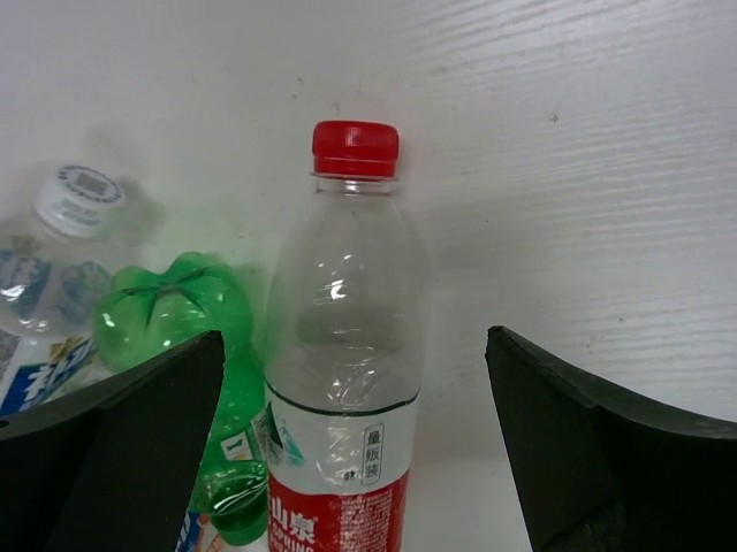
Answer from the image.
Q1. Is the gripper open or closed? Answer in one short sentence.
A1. The gripper is open.

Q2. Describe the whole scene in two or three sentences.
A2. Several plastic bottles lie on a pale, whitish surface, seen from above between two dark gripper fingers. A clear bottle with a red cap and a red and white label is in the middle, with a green bottle lying beside it. Further left is a clear bottle with a white cap, and the right side of the surface is mostly empty.

Q3. Camera distance of the green bottle near column 173, row 316?
A3. approx. 173 mm

Q4. Compare the depth of the surface at column 602, row 258 and the surface at column 531, row 419. Which is farther?
A4. the surface at column 602, row 258

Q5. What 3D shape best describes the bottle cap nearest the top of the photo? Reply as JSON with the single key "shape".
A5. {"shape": "cylinder"}

Q6. what depth is the red-capped bottle near column 342, row 380 at
A6. approx. 167 mm

